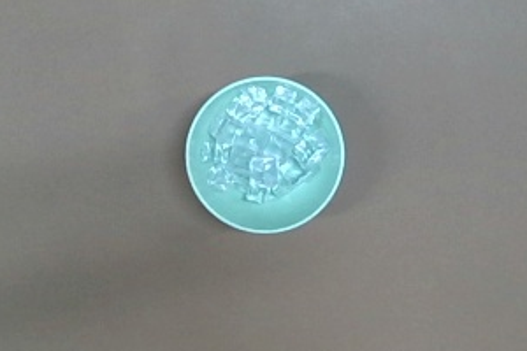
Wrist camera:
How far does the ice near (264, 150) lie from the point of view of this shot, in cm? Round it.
The depth is 60 centimetres.
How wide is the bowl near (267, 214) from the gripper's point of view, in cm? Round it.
Just about 14 centimetres.
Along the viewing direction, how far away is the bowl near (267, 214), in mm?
It's about 603 millimetres away.
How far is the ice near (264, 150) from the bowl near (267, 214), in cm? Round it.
I get 6 centimetres.
